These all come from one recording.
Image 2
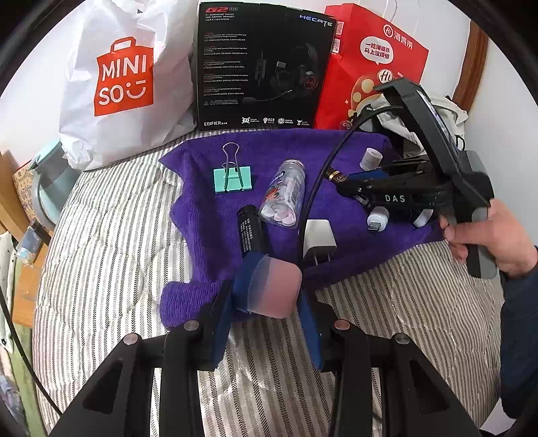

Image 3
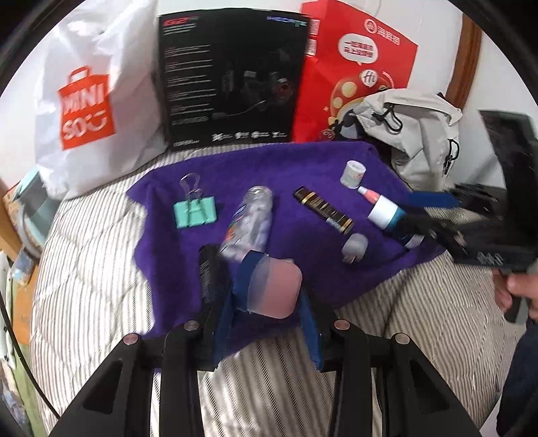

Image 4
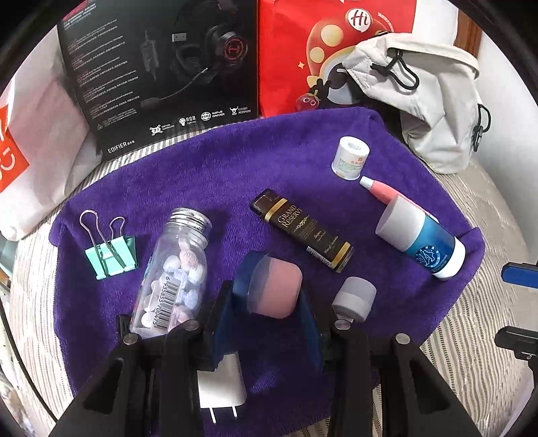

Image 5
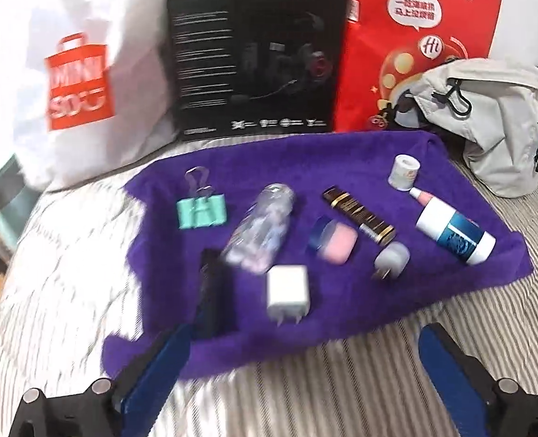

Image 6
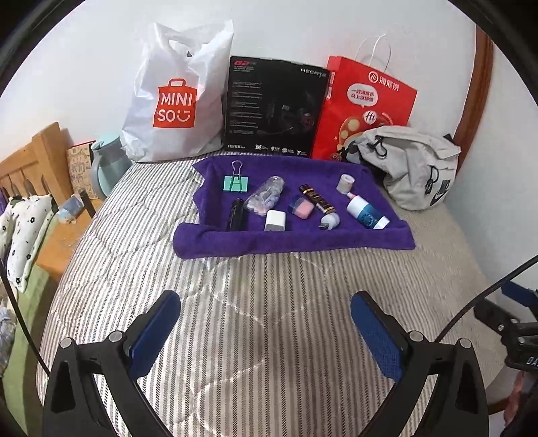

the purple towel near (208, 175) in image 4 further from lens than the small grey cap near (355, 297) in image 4 yes
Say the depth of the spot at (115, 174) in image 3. around 23.7 centimetres
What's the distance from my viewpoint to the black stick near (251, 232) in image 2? around 17.7 centimetres
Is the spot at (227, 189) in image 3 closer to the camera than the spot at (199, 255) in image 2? no
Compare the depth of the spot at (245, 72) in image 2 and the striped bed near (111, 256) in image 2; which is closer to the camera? the striped bed near (111, 256) in image 2
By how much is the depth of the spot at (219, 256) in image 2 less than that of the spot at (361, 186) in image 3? 12.2 centimetres
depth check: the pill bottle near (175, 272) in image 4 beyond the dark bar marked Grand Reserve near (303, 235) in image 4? no
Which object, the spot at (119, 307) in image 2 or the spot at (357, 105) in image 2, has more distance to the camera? the spot at (357, 105) in image 2
